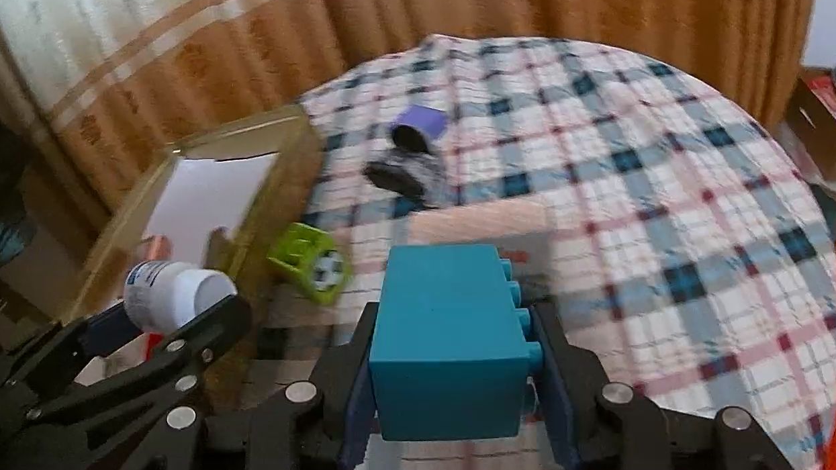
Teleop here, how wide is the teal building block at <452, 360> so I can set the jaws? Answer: ~1.6 in
